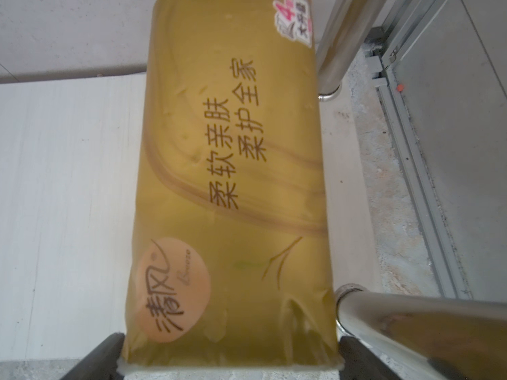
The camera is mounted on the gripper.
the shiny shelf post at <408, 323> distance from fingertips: 0.073 m
